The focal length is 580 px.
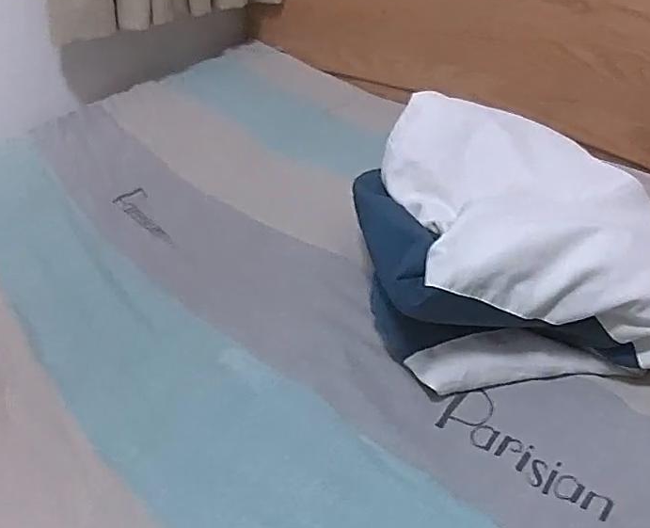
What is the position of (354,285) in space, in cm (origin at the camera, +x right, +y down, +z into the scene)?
(2.6, 1.9, 50.7)

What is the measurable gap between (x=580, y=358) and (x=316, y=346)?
7.73 inches

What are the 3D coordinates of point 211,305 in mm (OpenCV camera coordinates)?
(-101, 34, 504)

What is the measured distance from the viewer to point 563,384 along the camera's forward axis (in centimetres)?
36.0

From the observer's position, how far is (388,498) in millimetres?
309

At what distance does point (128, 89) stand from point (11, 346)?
0.76 metres

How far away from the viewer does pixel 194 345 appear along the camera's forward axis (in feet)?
1.49

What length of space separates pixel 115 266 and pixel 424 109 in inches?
13.66

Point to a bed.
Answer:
(234,436)

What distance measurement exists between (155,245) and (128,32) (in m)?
0.66

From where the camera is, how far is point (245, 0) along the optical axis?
108.0cm

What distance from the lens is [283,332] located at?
1.505 feet

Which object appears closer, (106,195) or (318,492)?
(318,492)

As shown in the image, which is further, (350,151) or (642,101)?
(350,151)

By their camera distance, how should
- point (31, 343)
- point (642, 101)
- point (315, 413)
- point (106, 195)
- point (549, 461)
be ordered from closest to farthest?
1. point (549, 461)
2. point (315, 413)
3. point (31, 343)
4. point (642, 101)
5. point (106, 195)

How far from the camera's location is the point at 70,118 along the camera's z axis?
0.96 m

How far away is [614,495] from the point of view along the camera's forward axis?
282 mm

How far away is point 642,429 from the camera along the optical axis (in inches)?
12.51
